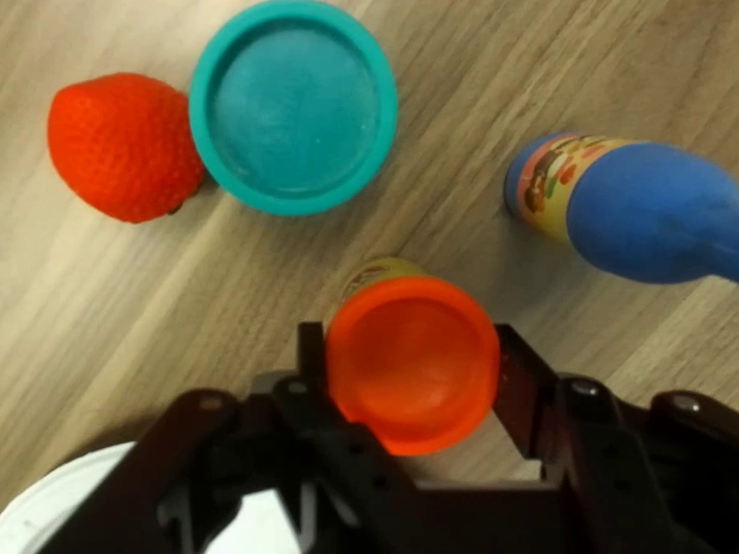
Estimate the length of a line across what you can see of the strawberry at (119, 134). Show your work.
Real size ≈ 4.1 cm
Edges: (105, 76), (142, 221)
Size in the image = √((142 − 105)² + (221 − 76)²) = 150 px
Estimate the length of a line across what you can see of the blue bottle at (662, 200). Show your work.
Real size ≈ 3.1 cm
Edges: (641, 282), (676, 148)
Size in the image = √((676 − 641)² + (282 − 148)²) = 138 px
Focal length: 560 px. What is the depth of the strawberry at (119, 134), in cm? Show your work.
Distance = focal length × real size ÷ size in the image = 560 × 4.1 ÷ 150 = 15.3 cm
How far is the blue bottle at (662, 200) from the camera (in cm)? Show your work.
Distance = focal length × real size ÷ size in the image = 560 × 3.1 ÷ 138 = 12.6 cm
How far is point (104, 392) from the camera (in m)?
0.22
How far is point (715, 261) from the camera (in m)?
0.11
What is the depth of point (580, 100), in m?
0.18
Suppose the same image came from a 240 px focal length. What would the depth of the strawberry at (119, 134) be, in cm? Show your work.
Distance = focal length × real size ÷ size in the image = 240 × 4.1 ÷ 150 = 6.6 cm
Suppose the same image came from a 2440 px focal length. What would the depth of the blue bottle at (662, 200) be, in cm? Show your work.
Distance = focal length × real size ÷ size in the image = 2440 × 3.1 ÷ 138 = 54.8 cm
